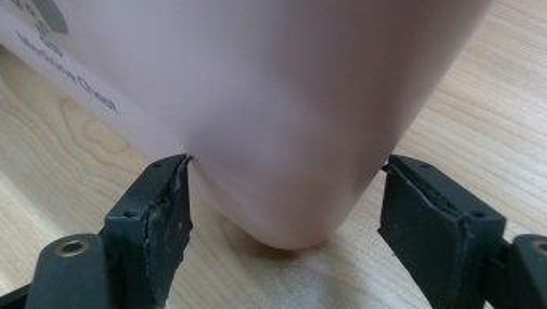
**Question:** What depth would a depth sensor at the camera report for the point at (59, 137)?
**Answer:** 14.9 cm.

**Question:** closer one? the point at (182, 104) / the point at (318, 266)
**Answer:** The point at (182, 104).

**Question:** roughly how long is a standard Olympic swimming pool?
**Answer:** An Olympic swimming pool is 50 metres long.

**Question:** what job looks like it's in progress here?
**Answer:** grasping a pale pink object

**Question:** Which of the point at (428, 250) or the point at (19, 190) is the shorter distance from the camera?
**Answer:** The point at (428, 250).

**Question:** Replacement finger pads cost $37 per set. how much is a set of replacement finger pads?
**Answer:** A set of replacement finger pads costs $37.

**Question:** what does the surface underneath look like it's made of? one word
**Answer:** wood

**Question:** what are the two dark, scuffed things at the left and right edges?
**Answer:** gripper fingers

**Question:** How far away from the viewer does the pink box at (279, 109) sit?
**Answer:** 6.0 cm.

